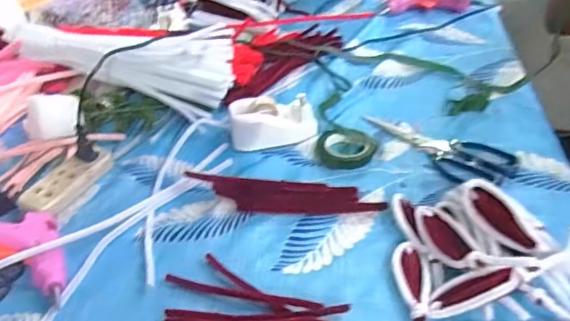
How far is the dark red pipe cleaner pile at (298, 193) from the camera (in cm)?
50.5
